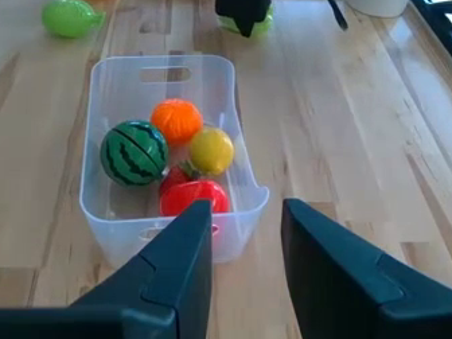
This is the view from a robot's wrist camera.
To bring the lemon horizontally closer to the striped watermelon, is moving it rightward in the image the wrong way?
yes
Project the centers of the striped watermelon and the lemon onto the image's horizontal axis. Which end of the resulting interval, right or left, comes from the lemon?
right
